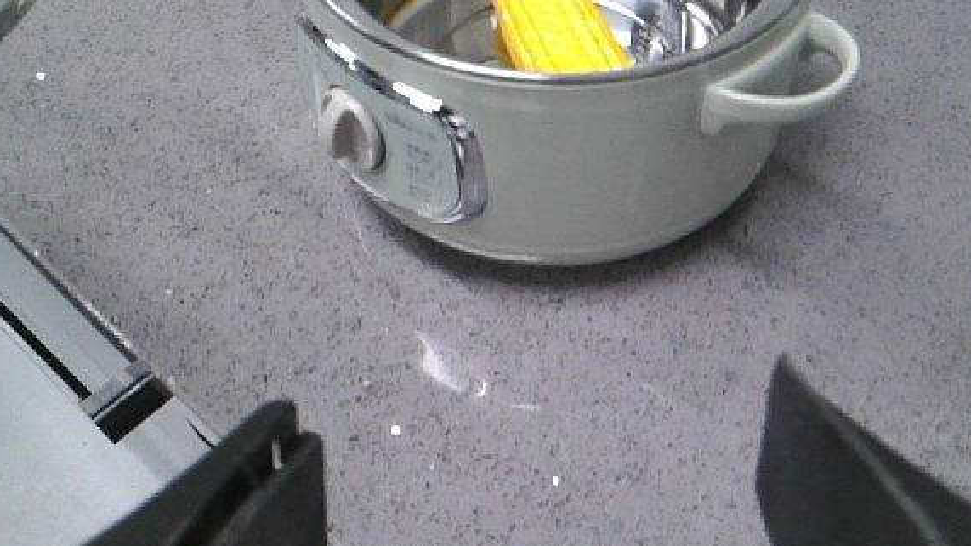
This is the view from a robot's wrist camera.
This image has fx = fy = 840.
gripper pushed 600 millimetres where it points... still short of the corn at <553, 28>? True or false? False.
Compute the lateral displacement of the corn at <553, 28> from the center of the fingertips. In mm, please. Right: 11 millimetres.
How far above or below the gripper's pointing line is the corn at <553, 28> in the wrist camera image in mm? Up: 18 millimetres.
